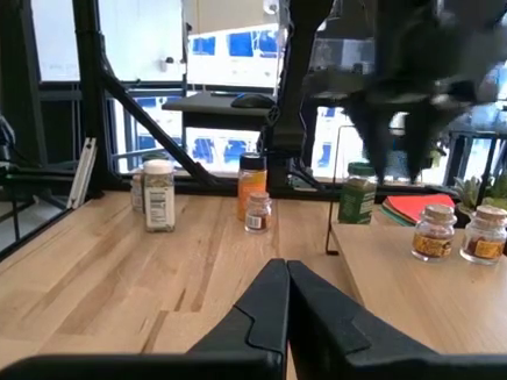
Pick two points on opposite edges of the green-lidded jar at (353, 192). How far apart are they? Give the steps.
Real size ≈ 5.4 cm
Opposite edges: (341, 190), (375, 196)
Size in pixels = sqrt((375 - 341)^2 + (196 - 190)^2) = 35 px
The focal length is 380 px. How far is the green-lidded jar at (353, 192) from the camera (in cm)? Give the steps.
Depth = focal length * real size / size in pixels = 380 * 5.4 / 35 = 58.6 cm
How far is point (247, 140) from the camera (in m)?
1.074
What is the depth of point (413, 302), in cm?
34.8
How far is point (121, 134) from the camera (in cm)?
78.2
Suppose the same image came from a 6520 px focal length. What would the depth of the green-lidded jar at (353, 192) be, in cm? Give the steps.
Depth = focal length * real size / size in pixels = 6520 * 5.4 / 35 = 1005.9 cm
